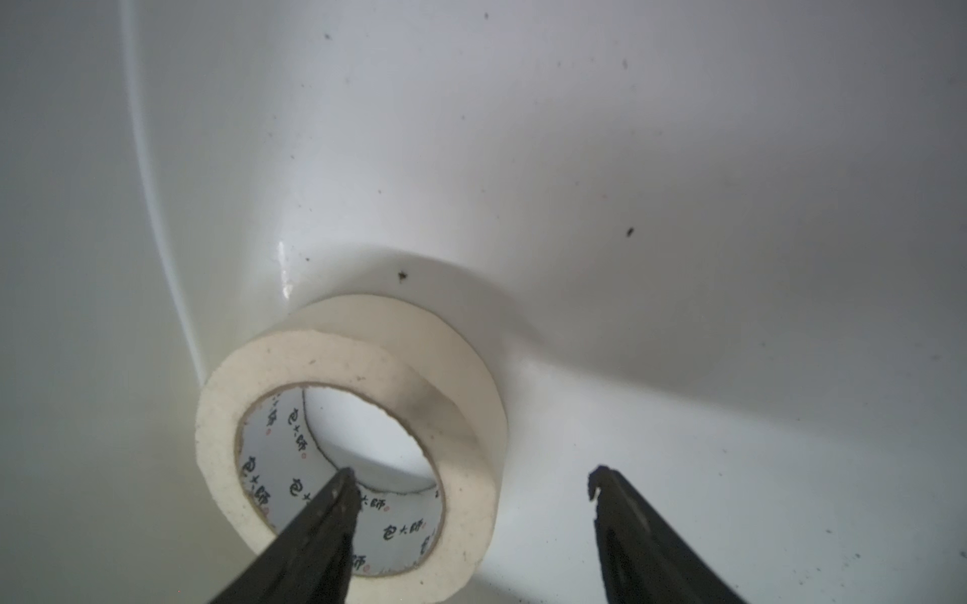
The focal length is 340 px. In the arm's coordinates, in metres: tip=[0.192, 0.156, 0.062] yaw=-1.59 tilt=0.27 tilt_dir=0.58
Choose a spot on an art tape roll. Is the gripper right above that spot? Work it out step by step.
Art tape roll: at (370, 347)
Where the gripper would land: (486, 458)
Gap right in the picture ~ -0.036 m
Gap up in the picture ~ 0.034 m
Picture right, in the arm's axes = (cos(yaw), sin(yaw)) = (cos(-1.59), sin(-1.59)) = (-0.019, -1.000)
Picture up, in the arm's axes = (-sin(yaw), cos(yaw)) = (1.000, -0.019)
Move = gap right * picture right + gap up * picture up = -0.036 * (-0.019, -1.000) + 0.034 * (1.000, -0.019) = (0.035, 0.035) m
Target = tip + move = (0.192, 0.156) + (0.035, 0.035) = (0.227, 0.191) m
Length of the move = sqrt(0.035**2 + 0.035**2) = 0.049 m
Lined up (within 0.02 m)? 0.049 >= 0.02, so no
